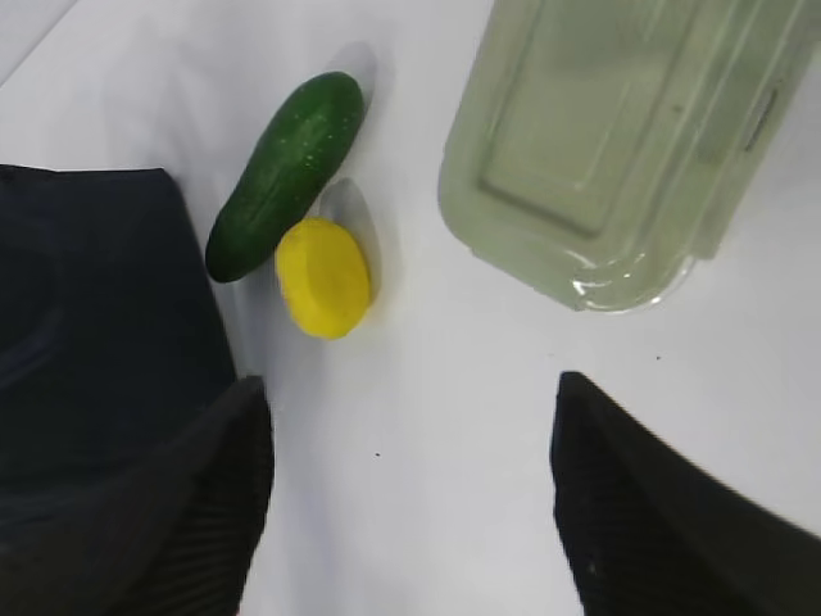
> What's the camera's distance to the cucumber near 285,173? Measure in inches.
13.5
> gripper axis vs the cucumber near 285,173: inside 2 inches? Write 1 for yes and 0 for no.
0
